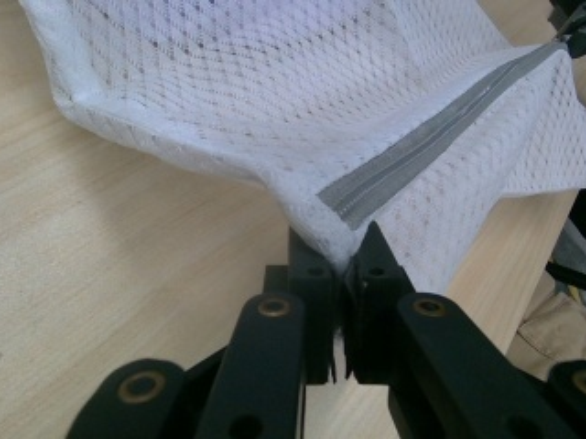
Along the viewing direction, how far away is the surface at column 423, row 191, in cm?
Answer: 15.8 centimetres from the camera.
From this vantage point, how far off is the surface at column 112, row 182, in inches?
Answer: That's 5.9 inches.
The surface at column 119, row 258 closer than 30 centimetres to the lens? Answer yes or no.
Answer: Yes.
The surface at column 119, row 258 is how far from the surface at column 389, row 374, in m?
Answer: Estimated: 0.105 metres.
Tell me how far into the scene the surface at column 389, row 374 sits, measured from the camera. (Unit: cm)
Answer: Roughly 7.9 centimetres.
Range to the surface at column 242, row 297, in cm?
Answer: Approximately 16.1 centimetres.
